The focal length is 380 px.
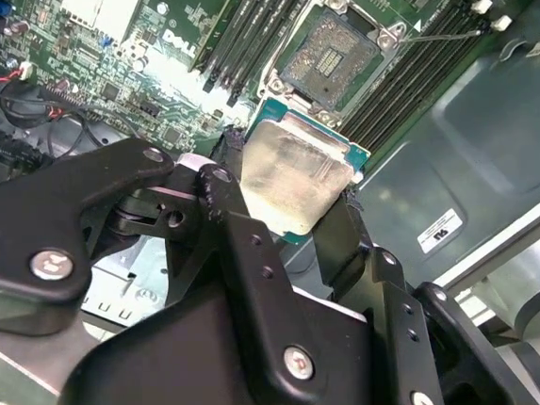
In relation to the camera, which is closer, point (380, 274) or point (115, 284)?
point (380, 274)

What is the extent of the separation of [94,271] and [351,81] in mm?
253

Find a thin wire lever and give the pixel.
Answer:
(442, 38)

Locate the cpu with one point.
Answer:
(296, 177)

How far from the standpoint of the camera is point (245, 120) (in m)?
0.310

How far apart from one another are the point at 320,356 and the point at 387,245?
8.66 inches

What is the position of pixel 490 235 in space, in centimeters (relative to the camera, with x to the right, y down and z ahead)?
(11.4, 1.7, 19.5)

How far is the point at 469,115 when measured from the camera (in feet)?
0.874

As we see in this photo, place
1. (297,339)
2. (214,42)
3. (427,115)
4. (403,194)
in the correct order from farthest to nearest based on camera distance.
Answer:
(427,115), (403,194), (214,42), (297,339)

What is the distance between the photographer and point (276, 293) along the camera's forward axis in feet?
0.243

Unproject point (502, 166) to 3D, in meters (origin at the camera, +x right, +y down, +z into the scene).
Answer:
(0.136, -0.021, 0.220)

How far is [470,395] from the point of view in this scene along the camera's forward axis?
9.2cm

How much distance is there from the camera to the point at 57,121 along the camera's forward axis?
30.7cm

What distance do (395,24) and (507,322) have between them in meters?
0.301

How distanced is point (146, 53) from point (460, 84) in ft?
0.790

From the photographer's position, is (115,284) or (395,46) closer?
(395,46)

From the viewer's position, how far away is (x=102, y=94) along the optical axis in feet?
0.971

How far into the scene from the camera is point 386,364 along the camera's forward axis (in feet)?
0.247

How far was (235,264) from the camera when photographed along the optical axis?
0.077m
